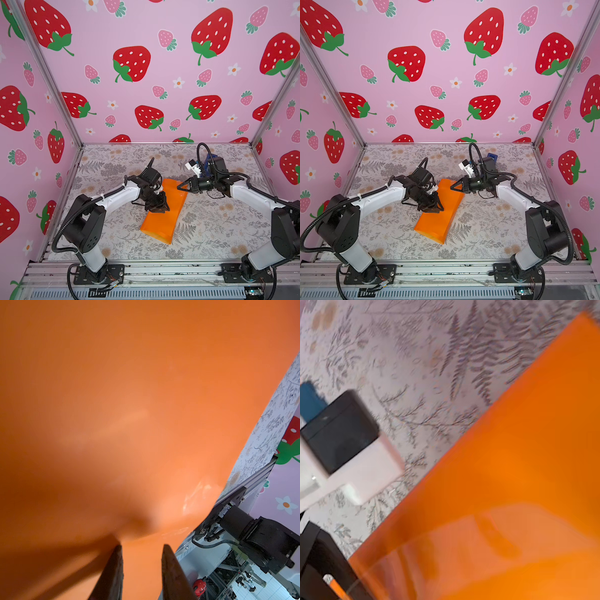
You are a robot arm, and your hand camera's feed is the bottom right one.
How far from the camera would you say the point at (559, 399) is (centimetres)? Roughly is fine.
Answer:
17
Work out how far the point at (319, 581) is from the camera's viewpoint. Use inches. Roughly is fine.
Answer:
6
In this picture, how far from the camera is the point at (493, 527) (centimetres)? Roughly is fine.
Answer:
18
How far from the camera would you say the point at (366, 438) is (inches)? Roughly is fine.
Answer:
6
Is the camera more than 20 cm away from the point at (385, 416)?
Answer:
yes
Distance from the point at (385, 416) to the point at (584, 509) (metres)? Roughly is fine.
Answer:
0.25
